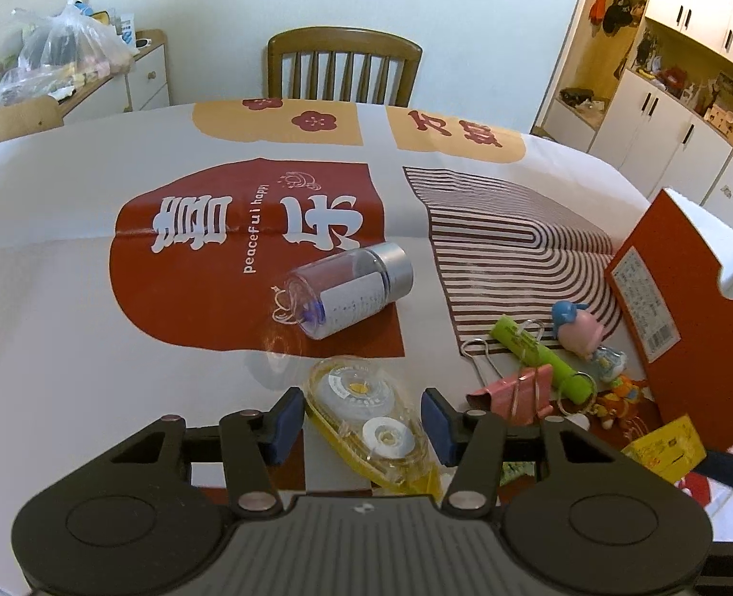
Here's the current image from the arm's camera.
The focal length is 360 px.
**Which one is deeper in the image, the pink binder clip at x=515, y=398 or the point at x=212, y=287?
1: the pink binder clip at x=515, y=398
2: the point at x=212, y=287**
2

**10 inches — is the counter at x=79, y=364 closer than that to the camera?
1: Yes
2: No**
1

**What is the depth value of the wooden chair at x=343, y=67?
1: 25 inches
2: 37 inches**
2

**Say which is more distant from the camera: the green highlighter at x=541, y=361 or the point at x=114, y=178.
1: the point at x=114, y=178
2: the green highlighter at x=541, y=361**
1

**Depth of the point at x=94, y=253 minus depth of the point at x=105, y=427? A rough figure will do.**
3 inches

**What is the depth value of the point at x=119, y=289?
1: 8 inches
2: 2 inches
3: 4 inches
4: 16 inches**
1

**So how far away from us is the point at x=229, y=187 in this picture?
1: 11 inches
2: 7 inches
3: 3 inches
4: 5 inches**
1

